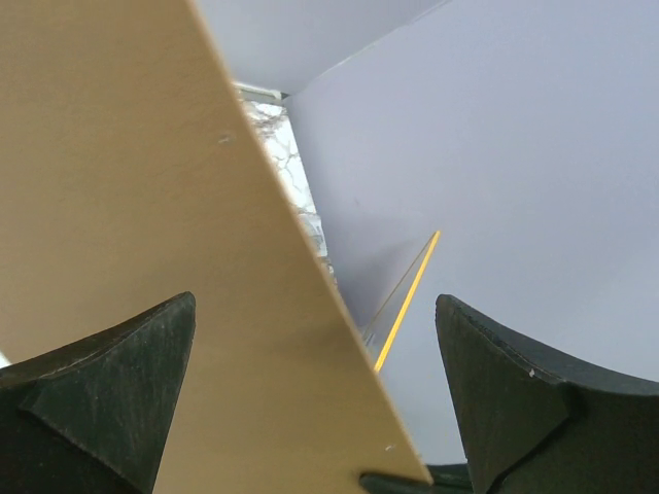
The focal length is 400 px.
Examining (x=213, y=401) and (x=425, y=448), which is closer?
(x=213, y=401)

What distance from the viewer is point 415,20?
27.07 inches

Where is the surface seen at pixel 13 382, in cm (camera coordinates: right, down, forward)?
(-5.7, 2.3, 7.1)

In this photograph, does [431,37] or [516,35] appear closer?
[516,35]

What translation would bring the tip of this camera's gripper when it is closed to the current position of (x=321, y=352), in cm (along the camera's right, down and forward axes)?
(0.1, 3.0, 4.7)

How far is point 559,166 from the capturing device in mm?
603

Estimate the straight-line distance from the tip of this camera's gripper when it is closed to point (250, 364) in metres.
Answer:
0.08

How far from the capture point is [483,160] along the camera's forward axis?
667mm

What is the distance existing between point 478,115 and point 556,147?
13.2 cm

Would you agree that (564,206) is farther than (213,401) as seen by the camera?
Yes

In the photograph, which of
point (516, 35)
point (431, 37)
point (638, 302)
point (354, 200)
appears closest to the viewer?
point (638, 302)

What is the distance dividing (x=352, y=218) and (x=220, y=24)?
1.349ft

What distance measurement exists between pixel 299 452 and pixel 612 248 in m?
0.56

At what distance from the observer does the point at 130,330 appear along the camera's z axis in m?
0.10

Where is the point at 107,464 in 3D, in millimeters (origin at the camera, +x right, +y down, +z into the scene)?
(-52, 49, 91)

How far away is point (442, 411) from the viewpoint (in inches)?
30.65

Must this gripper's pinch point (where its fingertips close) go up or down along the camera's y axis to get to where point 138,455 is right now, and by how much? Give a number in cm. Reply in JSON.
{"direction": "down", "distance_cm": 3.5}

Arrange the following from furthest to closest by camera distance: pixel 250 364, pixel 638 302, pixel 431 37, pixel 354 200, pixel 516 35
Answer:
pixel 354 200
pixel 431 37
pixel 516 35
pixel 638 302
pixel 250 364

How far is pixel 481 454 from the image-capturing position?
4.14 inches

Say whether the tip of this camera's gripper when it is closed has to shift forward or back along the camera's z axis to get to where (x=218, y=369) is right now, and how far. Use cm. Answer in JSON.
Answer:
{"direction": "forward", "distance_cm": 6.5}

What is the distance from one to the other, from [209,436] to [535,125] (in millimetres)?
618

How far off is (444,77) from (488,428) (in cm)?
68.8

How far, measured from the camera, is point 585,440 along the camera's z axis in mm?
62

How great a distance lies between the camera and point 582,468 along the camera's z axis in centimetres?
6.5

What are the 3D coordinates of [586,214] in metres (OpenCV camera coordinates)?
(0.375, -0.055, 0.591)

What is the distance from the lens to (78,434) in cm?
8.1

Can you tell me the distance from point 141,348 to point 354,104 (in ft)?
2.44
